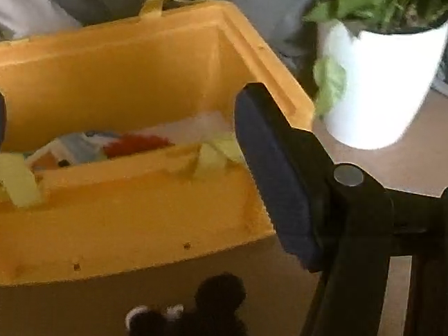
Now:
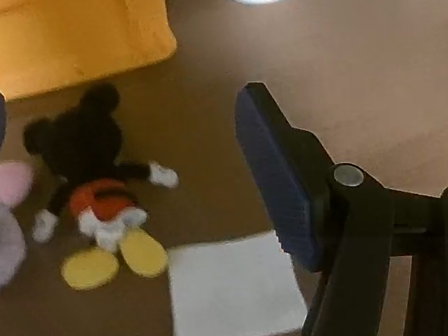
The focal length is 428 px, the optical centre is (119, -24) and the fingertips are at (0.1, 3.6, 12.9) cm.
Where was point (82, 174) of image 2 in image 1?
out of view
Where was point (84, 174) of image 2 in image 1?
out of view
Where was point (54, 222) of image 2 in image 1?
out of view
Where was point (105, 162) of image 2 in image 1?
out of view
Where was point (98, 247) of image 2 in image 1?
out of view
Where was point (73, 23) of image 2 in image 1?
[192, 205]
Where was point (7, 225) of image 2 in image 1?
out of view
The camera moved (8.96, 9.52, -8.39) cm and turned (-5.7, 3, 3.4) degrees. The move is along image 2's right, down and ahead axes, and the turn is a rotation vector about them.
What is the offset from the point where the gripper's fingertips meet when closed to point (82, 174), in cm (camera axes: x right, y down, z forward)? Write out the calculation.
Match in image 1: out of view, so can't triangulate
Estimated depth ≈ 27.8 cm
Right of the camera ≈ -2.7 cm
Down from the camera ≈ 14.0 cm
From the fingertips = (right, down, depth) − fingertips = (-2.7, 14.0, 27.8) − (0.1, 3.6, 12.9) = (-2.8, 10.4, 14.9) cm
Between the fingers? no
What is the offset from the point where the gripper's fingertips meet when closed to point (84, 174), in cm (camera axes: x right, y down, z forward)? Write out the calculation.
Match in image 1: out of view, so can't triangulate
Estimated depth ≈ 27.8 cm
Right of the camera ≈ -2.5 cm
Down from the camera ≈ 14.0 cm
From the fingertips = (right, down, depth) − fingertips = (-2.5, 14.0, 27.8) − (0.1, 3.6, 12.9) = (-2.6, 10.4, 14.9) cm
Between the fingers? no
